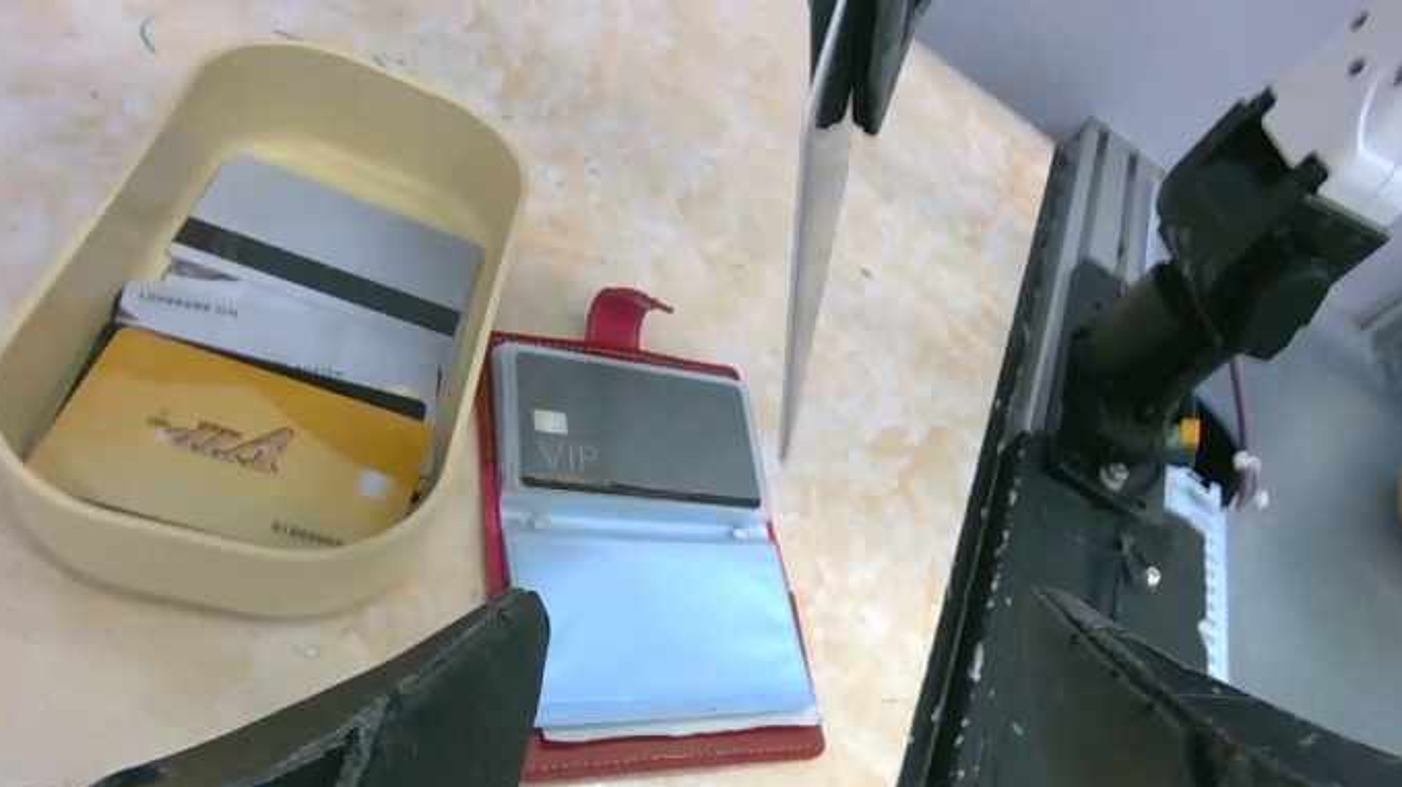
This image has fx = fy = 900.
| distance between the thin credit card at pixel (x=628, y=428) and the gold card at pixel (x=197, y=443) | 12.7 centimeters |
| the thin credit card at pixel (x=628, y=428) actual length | 9.1 centimeters |
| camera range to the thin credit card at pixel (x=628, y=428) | 30.9 centimeters |
